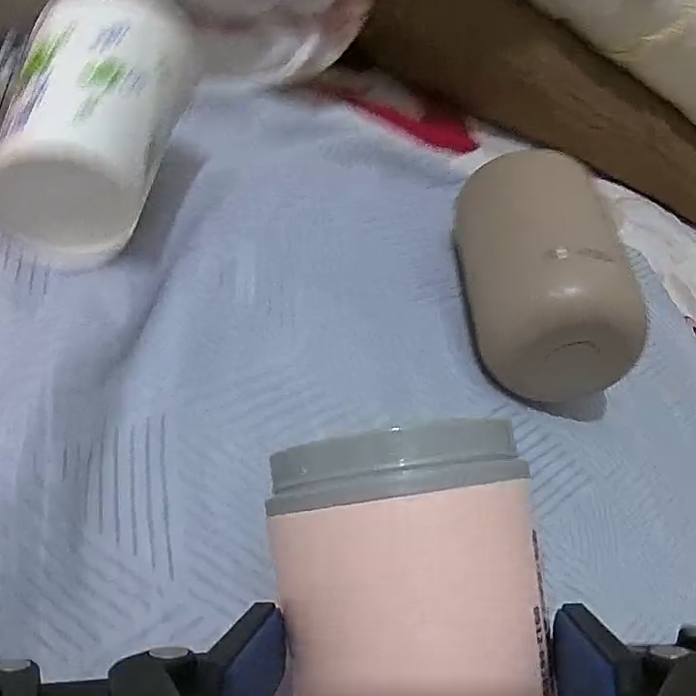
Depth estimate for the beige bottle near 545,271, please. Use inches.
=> 11 in
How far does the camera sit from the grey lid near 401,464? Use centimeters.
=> 14 cm
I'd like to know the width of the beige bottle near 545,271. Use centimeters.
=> 7 cm
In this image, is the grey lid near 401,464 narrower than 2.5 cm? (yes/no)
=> yes
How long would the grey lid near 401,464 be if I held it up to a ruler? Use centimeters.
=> 5 cm
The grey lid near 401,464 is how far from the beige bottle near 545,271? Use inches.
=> 7 in
